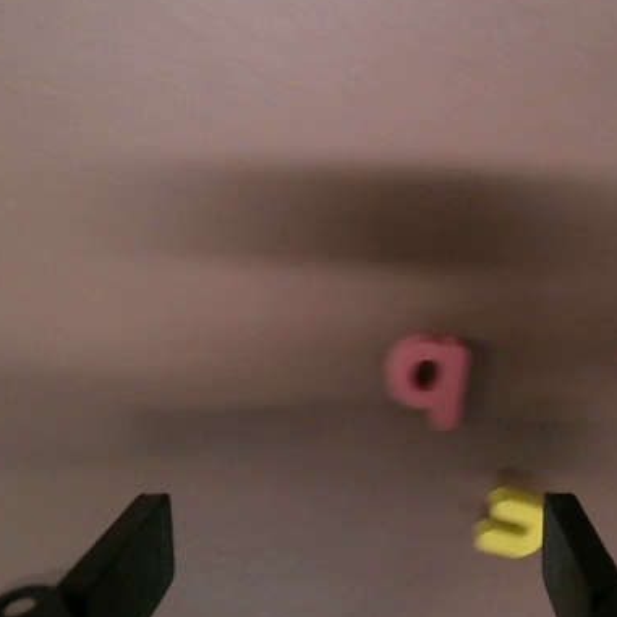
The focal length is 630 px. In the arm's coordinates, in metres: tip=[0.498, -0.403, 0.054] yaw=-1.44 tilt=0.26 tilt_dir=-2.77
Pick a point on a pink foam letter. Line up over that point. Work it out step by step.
Pink foam letter: pixel (428, 366)
Going straight down, the gripper lands at: (357, 396)
Gap right in the picture: about 0.025 m
Gap up in the picture: about 0.011 m
Picture right, in the arm's axes = (cos(yaw), sin(yaw)) = (cos(-1.44), sin(-1.44)) = (0.130, -0.991)
Picture up, in the arm's axes = (-sin(yaw), cos(yaw)) = (0.991, 0.130)
Move = gap right * picture right + gap up * picture up = 0.025 * (0.130, -0.991) + 0.011 * (0.991, 0.130) = (0.014, -0.023) m
Target = tip + move = (0.498, -0.403) + (0.014, -0.023) = (0.512, -0.426) m
Length of the move = sqrt(0.014^2 + (-0.023)^2) = 0.027 m
Lined up already (within 0.02 m)? 0.027 >= 0.02, so no
